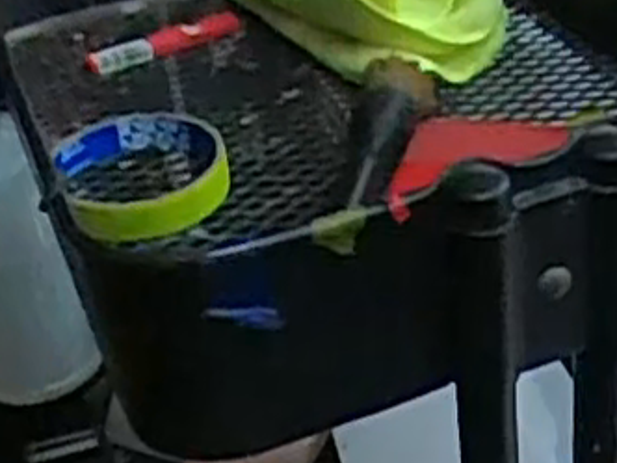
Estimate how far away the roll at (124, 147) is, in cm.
58.1
